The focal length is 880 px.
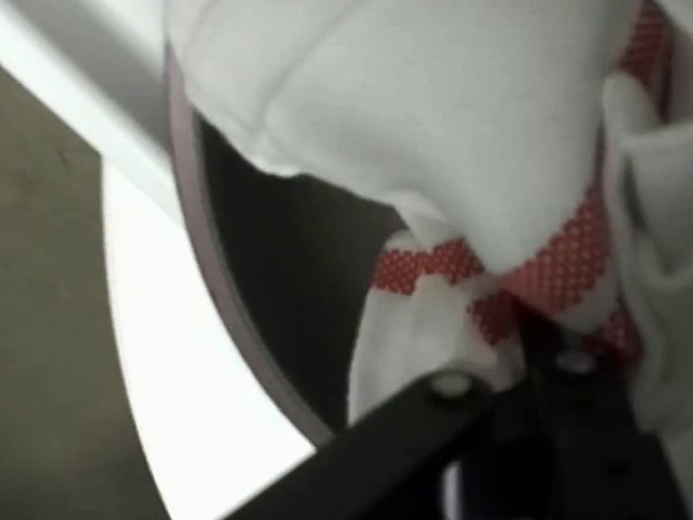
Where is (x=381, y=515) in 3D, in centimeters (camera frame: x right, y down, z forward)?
(0.4, 2.9, 10.2)

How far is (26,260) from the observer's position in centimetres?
133.0

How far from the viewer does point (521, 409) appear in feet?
0.406

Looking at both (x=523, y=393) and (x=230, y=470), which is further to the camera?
(x=230, y=470)

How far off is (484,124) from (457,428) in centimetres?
4.5

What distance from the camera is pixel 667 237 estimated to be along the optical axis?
0.126 m

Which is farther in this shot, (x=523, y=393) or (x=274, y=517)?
(x=523, y=393)

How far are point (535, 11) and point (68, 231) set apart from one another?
125.0 centimetres

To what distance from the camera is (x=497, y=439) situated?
0.119 m

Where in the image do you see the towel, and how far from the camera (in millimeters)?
(444, 36), 129 millimeters

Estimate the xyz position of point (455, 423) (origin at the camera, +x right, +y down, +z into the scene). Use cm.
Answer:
(1.4, 2.1, 11.3)

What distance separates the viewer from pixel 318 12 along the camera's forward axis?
13.4 cm

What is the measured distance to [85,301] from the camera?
4.504 feet

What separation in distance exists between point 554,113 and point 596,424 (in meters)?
0.046

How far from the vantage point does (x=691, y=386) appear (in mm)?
126

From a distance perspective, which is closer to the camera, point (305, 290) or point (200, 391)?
point (305, 290)

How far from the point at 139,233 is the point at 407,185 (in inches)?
5.81

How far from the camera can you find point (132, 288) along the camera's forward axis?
283 mm
